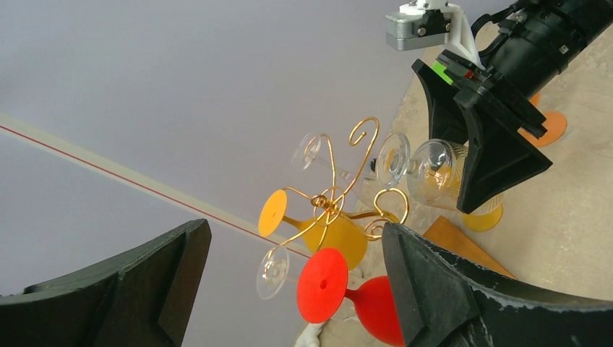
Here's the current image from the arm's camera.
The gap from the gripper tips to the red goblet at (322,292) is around 183 millimetres.
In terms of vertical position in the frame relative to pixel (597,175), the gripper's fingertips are further down.
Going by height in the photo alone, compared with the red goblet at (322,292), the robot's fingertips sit higher.
